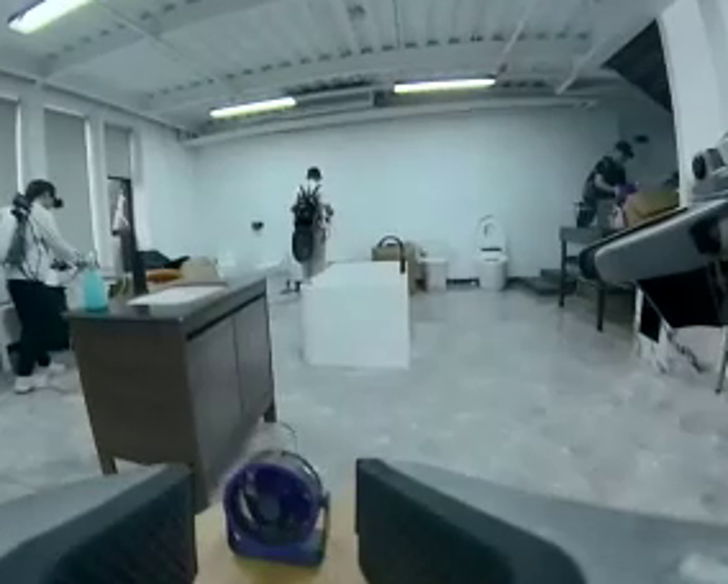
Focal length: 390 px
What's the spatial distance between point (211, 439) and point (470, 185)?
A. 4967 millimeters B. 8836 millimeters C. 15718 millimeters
A.
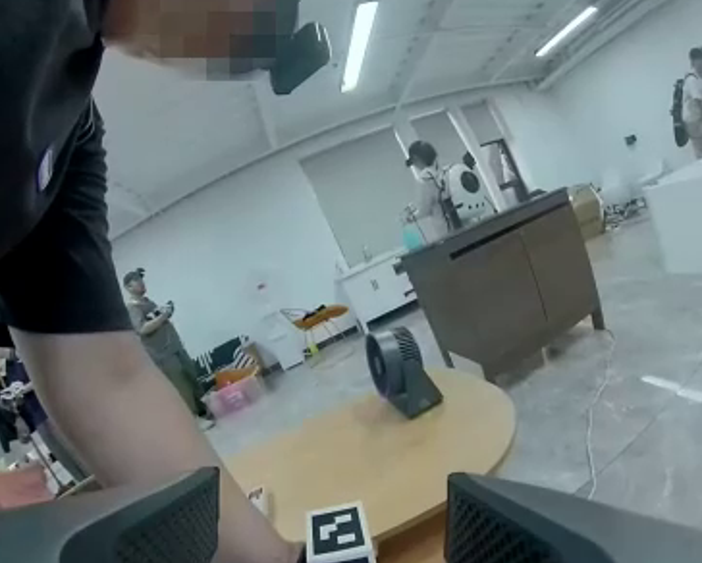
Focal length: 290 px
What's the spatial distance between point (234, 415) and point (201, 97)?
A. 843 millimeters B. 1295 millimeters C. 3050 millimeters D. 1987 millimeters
C.
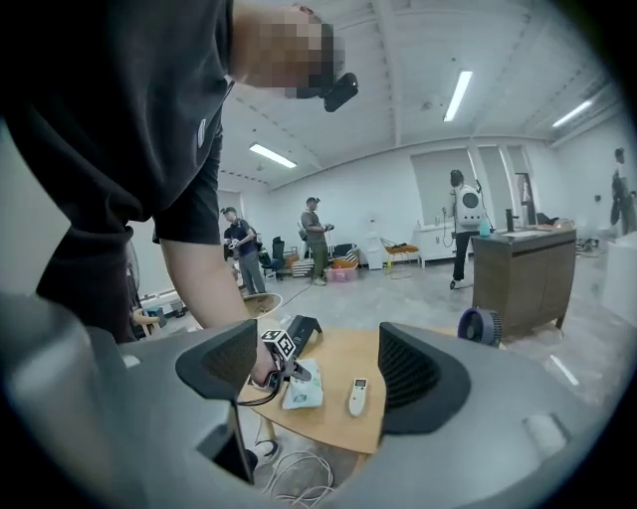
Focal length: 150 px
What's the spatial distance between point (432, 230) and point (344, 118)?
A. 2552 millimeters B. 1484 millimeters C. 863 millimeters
A.
